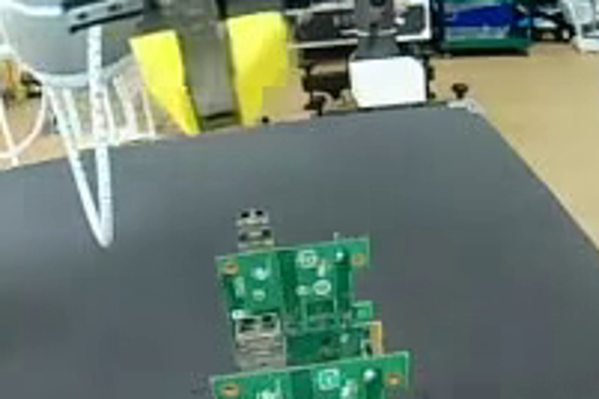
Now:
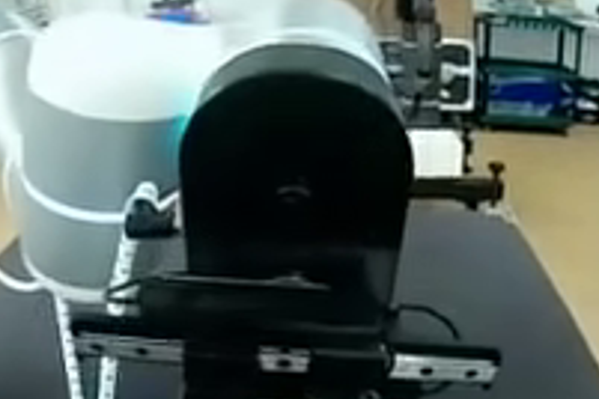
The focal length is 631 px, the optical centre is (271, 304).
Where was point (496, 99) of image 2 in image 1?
[453, 26]
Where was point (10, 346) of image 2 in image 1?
out of view
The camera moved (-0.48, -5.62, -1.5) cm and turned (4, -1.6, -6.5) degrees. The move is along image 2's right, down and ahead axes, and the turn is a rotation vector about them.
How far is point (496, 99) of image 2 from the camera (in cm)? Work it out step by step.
Same point in image 1: (453, 26)
Lens distortion: too large to triangulate
Estimated depth ≈ 351.9 cm
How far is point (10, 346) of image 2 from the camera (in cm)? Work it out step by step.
Same point in image 1: out of view, so can't triangulate
Estimated depth ≈ 60.2 cm
